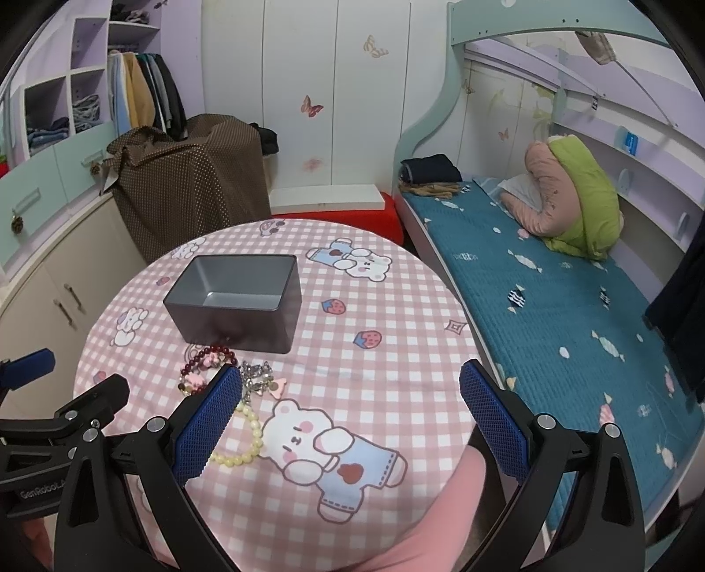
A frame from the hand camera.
Which is at less depth: point x=227, y=215 or point x=328, y=176? Tell me briefly.
=> I'd say point x=227, y=215.
Is the distance from the camera to point x=548, y=288 smaller than the distance from the camera to point x=430, y=246? Yes or no?
=> Yes.
need distance point x=395, y=130 to point x=430, y=246
Tell me briefly.
=> It's about 830 mm.
Along the viewing direction, how far away is point x=561, y=276? Tell me briefly.
=> About 883 mm from the camera.
What's the depth of point x=395, y=130 in this frame? Tell me briefly.
=> 1390 mm, roughly.
What is the distance between the camera and point x=331, y=212? Tell me briefly.
=> 1367 mm, roughly.
What is the distance between point x=331, y=212 and point x=561, y=276, measured point to point? Tell me briefly.
=> Just about 1145 mm.
